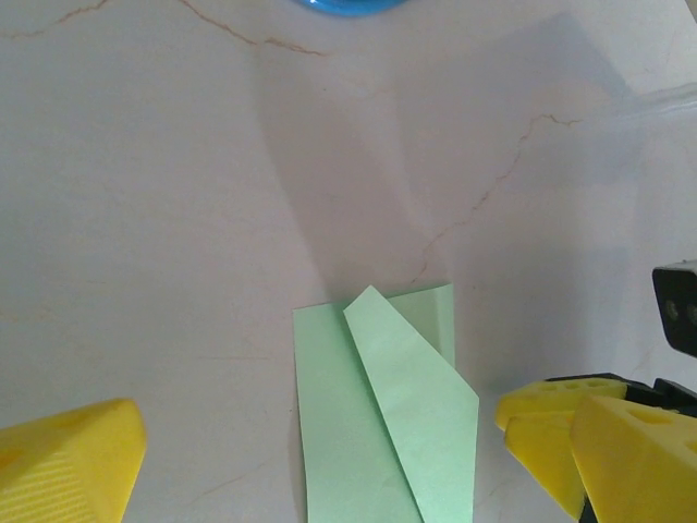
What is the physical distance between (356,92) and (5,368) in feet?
0.512

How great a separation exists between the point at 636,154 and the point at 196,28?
1.306 feet

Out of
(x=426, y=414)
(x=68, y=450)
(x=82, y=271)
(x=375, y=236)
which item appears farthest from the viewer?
(x=426, y=414)

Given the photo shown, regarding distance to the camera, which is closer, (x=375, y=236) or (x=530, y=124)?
(x=375, y=236)

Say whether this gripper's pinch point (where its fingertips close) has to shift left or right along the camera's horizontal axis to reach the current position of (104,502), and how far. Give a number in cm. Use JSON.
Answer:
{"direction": "left", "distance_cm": 4.8}

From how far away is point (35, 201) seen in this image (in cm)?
11.6

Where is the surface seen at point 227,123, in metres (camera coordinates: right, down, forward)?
(-0.043, -0.048, 0.149)

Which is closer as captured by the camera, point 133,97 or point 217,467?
point 133,97

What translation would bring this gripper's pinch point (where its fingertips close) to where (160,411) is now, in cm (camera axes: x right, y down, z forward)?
(-6.3, 1.4, 4.6)

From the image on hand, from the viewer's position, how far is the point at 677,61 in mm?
448

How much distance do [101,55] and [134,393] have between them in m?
0.103

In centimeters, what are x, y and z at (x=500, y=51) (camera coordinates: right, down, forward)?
(8.8, -12.2, 24.8)

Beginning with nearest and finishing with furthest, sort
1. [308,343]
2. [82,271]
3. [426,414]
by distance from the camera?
1. [82,271]
2. [308,343]
3. [426,414]

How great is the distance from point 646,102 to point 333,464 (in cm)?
42.7

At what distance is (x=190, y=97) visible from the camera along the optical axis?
14.1cm

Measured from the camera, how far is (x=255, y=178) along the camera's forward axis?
157 millimetres

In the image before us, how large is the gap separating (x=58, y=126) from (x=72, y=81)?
14 mm

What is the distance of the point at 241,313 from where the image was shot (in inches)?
6.12

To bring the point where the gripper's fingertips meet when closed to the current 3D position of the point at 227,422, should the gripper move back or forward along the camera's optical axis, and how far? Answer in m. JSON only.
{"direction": "forward", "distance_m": 0.060}

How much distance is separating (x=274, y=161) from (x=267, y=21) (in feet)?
0.168

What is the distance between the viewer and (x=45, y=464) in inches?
2.59

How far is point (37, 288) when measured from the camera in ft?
0.385

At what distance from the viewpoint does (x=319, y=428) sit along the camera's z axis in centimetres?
17.9

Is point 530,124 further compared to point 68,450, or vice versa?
point 530,124

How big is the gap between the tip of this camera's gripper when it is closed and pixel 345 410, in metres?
0.099

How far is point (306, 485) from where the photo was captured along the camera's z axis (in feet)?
0.578

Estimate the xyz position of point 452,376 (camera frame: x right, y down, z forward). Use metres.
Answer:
(0.055, 0.062, 0.229)
